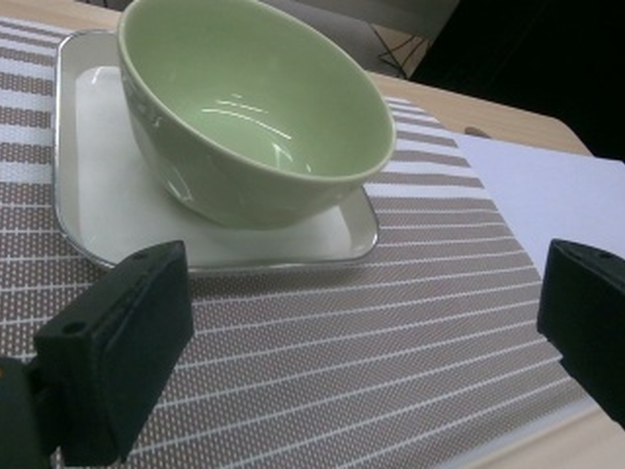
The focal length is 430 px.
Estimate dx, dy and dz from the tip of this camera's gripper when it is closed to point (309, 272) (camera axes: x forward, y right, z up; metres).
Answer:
(0.102, -0.014, -0.012)

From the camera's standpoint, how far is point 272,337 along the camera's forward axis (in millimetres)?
186

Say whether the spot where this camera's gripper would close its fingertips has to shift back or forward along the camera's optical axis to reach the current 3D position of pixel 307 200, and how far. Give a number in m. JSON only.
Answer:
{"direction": "forward", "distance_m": 0.057}

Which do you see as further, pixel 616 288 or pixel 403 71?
pixel 403 71

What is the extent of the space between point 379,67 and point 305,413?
77.32 inches

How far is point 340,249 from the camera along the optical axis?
23.0 cm

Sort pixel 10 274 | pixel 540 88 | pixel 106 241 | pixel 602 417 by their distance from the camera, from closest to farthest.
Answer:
pixel 10 274 < pixel 106 241 < pixel 602 417 < pixel 540 88

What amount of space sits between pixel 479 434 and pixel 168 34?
0.236m

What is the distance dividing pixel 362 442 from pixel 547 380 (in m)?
0.136

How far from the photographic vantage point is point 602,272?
0.254 feet

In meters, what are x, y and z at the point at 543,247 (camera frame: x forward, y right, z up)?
(0.330, 0.184, -0.010)

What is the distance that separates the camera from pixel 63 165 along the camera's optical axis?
0.604ft

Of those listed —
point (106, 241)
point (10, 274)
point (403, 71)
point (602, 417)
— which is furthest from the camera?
point (403, 71)

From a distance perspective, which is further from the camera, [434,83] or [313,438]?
[434,83]

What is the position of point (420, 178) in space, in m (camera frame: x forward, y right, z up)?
(0.312, 0.080, 0.041)

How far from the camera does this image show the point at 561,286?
3.41 inches

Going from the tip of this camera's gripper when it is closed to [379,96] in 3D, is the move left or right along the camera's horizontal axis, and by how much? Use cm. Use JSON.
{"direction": "right", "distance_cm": 2.1}

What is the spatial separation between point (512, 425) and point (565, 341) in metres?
0.156

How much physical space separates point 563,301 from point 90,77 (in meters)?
0.240

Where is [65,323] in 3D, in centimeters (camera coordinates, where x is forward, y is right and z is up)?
(6.3, -3.6, -1.3)

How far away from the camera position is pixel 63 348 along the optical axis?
60 mm

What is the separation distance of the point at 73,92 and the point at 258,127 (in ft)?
0.308

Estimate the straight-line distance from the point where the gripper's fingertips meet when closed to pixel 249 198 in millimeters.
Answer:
67

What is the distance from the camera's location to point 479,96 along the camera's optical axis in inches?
56.31

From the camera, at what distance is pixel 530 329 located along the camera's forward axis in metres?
0.263

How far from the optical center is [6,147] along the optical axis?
0.607ft

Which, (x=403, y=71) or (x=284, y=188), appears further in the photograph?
(x=403, y=71)
